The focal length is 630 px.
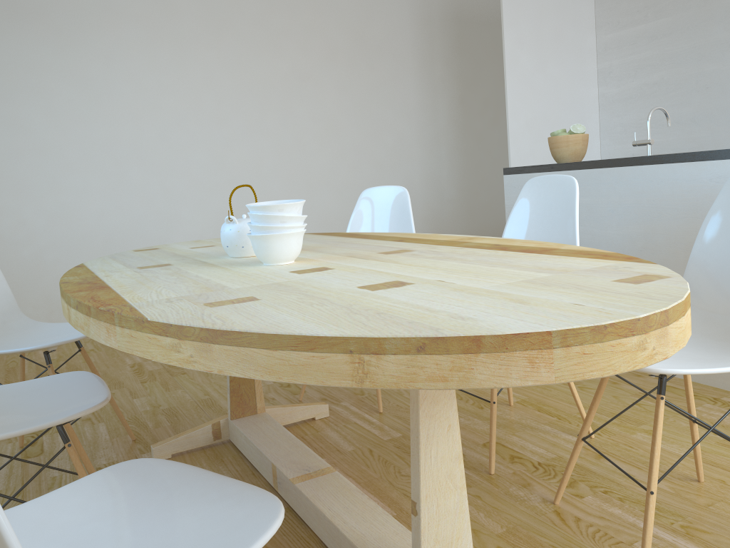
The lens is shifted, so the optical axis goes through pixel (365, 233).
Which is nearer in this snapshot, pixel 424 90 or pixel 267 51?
pixel 267 51

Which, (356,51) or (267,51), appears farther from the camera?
(356,51)

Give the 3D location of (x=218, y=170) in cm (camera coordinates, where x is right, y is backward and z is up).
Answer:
(-116, -501, 50)

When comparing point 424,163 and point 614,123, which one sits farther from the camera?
point 424,163

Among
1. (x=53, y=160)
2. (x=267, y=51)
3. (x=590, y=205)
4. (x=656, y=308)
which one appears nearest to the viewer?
(x=656, y=308)

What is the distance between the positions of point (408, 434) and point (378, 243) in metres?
0.78

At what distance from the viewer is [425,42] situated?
5900mm

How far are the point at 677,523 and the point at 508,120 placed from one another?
345 cm

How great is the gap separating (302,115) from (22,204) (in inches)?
87.7

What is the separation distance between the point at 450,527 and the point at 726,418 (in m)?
1.50

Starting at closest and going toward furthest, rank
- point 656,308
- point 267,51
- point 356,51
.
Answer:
point 656,308, point 267,51, point 356,51

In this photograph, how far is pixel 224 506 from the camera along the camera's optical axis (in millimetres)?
910

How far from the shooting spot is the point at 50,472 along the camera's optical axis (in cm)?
218

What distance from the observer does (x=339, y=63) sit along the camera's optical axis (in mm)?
5484

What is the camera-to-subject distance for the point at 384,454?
2.13m

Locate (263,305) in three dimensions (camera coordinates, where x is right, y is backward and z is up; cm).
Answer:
(-17, -104, -12)

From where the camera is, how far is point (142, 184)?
15.5 ft

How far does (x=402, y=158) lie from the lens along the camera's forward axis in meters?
5.82

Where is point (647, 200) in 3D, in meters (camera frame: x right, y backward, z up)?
(1.23, -2.73, 0.14)

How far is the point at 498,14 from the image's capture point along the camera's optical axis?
20.7 ft

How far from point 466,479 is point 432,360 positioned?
52.0 inches

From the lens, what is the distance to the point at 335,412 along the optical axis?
2569 mm

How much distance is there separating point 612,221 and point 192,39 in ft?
11.4
